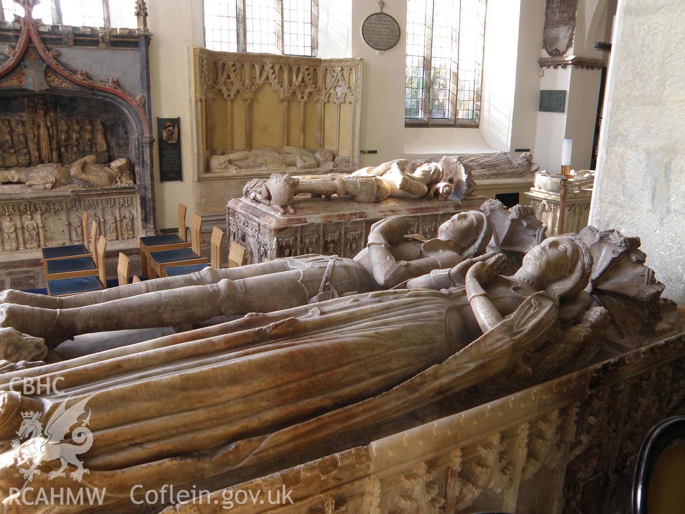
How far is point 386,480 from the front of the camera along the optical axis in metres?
1.79

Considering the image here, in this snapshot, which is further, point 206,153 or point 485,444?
point 206,153

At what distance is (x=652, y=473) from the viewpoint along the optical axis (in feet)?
5.38

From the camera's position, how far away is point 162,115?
735 cm

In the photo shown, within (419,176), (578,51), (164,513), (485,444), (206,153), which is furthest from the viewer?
(578,51)

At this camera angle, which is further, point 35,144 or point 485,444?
point 35,144

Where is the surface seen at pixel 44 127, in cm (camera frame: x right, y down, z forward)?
(-402, -174, 714)

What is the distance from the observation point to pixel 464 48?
425 inches

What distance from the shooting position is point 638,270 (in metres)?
2.57

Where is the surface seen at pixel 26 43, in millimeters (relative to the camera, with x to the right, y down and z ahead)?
(-3747, -2533, 6281)

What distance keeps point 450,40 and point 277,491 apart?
34.7 ft

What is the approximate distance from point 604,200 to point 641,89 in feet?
2.32

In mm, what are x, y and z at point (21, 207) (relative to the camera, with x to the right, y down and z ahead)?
(-4114, -637, 6781)

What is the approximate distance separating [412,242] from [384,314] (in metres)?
0.93

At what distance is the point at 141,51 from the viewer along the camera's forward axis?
6.93 m

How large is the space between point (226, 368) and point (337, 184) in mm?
4033

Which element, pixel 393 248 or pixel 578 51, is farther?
pixel 578 51

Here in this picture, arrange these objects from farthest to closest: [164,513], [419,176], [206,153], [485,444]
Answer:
[206,153], [419,176], [485,444], [164,513]

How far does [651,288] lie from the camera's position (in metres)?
2.52

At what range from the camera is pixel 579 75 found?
10.2 m

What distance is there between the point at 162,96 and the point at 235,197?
5.73 feet

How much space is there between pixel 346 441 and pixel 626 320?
1607 mm

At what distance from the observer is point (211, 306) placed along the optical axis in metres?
2.29
